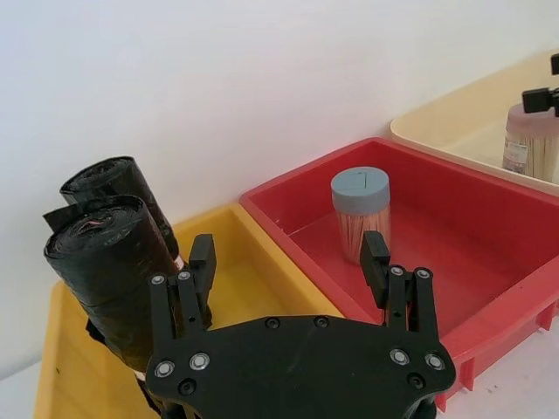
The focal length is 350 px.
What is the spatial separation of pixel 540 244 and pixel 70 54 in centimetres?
38.3

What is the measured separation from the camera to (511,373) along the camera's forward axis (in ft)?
0.736

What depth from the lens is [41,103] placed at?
25.4 centimetres

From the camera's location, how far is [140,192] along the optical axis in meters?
0.230

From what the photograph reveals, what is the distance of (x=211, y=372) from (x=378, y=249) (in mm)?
95

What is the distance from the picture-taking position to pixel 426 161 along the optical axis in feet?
1.115

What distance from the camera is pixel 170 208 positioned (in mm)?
328

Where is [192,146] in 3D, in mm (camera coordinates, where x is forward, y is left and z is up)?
(317, 79, 60)

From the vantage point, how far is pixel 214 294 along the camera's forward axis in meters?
0.338

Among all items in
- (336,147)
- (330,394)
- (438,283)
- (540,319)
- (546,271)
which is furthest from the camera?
(336,147)

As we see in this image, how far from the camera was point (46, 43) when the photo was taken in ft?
0.795

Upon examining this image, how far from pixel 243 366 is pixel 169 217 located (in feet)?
0.825

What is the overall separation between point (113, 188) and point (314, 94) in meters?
0.229

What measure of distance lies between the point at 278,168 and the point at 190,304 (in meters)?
0.250

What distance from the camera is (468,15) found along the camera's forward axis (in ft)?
1.356

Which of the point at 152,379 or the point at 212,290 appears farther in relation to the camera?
the point at 212,290

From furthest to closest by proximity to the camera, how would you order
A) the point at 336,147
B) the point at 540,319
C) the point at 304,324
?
the point at 336,147 > the point at 540,319 > the point at 304,324

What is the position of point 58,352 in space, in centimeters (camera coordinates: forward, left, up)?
(23.5, 15.2, -9.8)

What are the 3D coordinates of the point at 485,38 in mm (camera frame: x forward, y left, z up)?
(441, -268, 223)

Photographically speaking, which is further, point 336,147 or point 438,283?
point 336,147

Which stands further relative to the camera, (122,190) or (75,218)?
(122,190)

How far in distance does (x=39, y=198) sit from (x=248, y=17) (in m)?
0.232

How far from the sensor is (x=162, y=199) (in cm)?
32.1
